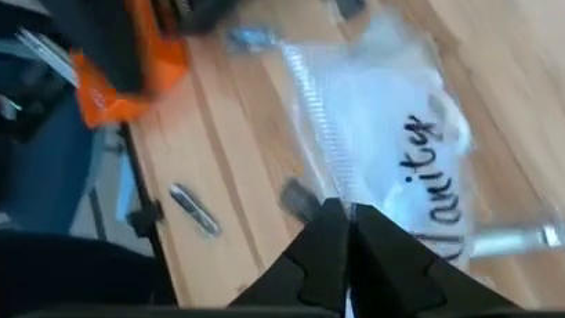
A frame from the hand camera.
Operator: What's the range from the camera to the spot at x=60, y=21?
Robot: 10.7 centimetres.
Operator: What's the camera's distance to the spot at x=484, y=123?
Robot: 31.9 centimetres.
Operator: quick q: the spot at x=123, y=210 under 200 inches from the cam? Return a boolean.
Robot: True
